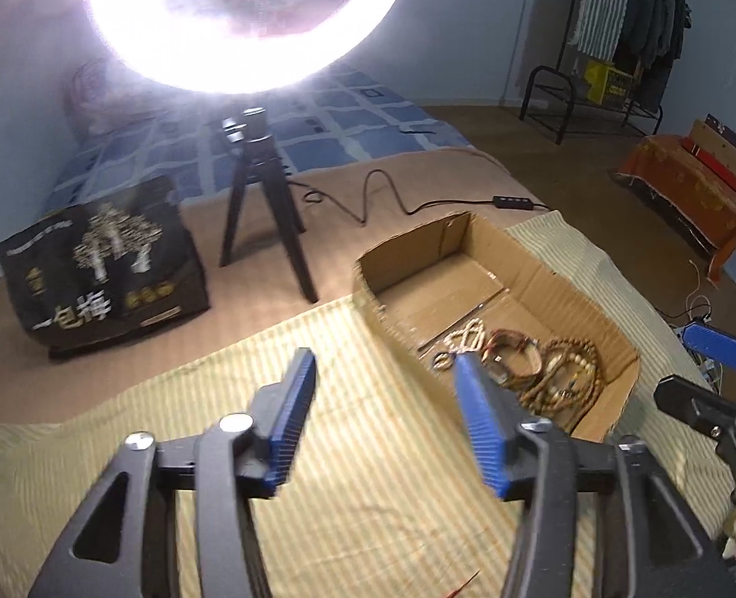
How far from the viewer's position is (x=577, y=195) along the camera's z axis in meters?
1.163

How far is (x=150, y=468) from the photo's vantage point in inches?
2.34

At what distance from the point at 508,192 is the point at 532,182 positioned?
33.12 inches

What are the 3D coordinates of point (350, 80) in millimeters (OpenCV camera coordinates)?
(-66, -714, 960)

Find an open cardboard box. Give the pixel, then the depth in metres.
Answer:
(559, 282), 0.311 metres

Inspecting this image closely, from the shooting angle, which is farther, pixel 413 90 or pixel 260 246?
pixel 413 90

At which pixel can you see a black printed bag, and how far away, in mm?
(105, 265), 259 mm

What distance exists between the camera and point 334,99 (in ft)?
2.681

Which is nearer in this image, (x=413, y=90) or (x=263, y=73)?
(x=263, y=73)

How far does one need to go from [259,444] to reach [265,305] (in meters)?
0.296

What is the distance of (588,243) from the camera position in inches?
17.43

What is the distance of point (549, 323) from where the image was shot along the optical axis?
1.102ft

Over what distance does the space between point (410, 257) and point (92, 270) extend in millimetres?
333

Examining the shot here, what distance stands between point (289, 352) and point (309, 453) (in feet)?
0.325

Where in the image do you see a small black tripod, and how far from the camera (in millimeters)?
(285, 215), 314 millimeters

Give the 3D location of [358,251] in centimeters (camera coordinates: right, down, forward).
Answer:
(-1.2, -5.7, 41.4)

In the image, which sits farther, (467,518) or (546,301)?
(546,301)

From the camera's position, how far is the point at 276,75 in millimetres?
222

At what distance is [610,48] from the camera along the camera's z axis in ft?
3.950

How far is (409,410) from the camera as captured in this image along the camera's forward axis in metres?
0.284
